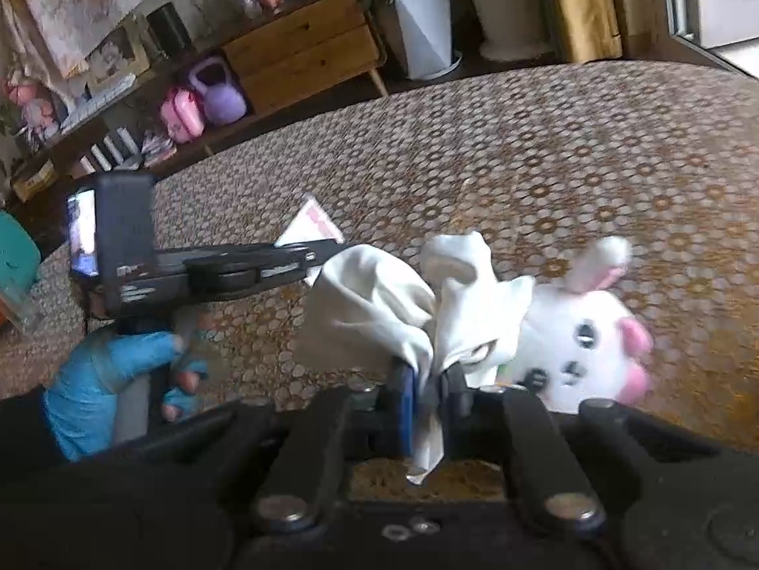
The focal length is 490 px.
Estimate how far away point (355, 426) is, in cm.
9.9
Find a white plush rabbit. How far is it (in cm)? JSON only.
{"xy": [582, 344], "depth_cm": 20.8}
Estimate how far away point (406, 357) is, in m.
0.14
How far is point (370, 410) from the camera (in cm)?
10.7
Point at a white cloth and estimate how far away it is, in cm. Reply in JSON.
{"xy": [370, 312], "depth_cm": 14.3}
